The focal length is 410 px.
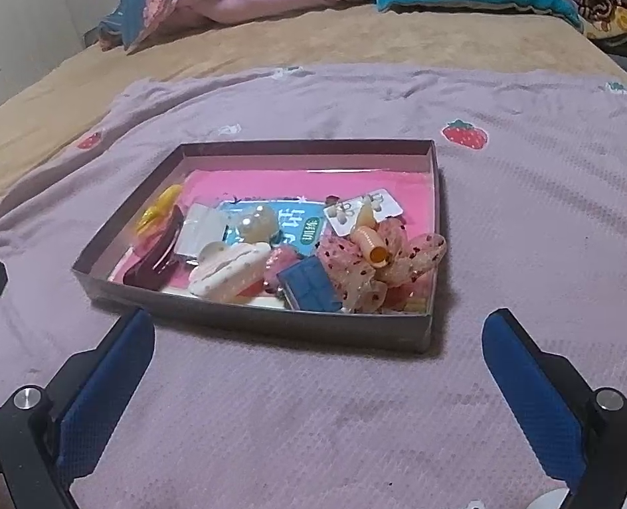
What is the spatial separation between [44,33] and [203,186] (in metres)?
2.650

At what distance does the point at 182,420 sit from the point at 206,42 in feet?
3.649

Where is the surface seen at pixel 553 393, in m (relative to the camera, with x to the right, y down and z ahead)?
(0.050, 0.031, 0.072)

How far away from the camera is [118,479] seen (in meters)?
0.219

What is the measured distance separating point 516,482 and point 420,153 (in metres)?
0.326

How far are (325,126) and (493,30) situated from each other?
2.053 ft

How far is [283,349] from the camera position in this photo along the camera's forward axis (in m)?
0.284

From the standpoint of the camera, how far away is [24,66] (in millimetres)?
1912

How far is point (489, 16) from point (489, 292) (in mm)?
987

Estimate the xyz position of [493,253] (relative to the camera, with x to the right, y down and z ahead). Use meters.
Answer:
(0.147, 0.003, 0.312)

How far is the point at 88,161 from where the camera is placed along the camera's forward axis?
1.806ft

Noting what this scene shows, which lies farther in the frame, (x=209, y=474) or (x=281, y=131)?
(x=281, y=131)

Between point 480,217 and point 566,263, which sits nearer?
point 566,263

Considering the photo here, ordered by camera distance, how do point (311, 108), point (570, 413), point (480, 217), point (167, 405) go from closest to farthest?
point (570, 413) → point (167, 405) → point (480, 217) → point (311, 108)

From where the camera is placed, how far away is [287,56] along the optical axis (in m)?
0.798

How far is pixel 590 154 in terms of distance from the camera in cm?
38.0

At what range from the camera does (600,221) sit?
307 millimetres

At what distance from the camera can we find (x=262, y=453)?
23.1 cm

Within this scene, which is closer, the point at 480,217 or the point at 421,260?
the point at 421,260

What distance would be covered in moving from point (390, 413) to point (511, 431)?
7.6 cm

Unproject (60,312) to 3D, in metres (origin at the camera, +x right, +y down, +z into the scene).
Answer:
(-0.241, 0.064, 0.335)

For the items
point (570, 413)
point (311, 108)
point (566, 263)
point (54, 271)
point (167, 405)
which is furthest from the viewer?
point (311, 108)

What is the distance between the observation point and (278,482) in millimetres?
216
